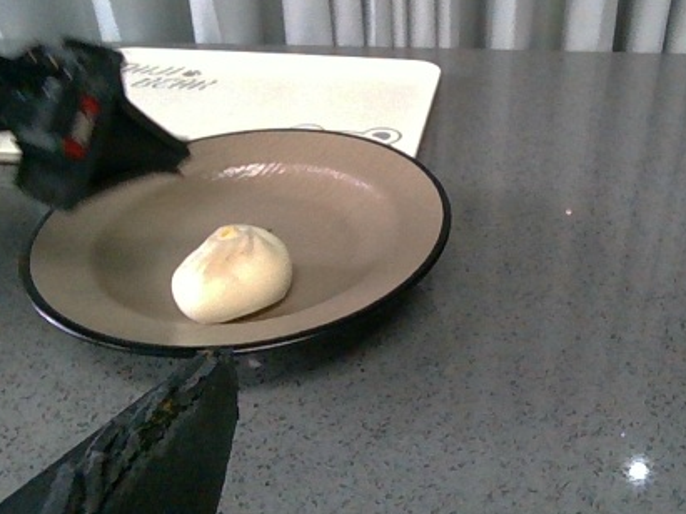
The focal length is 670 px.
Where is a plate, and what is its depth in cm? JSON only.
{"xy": [359, 214], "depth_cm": 41.3}
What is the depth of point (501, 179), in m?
0.51
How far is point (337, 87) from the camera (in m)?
0.67
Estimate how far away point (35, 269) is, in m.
0.32
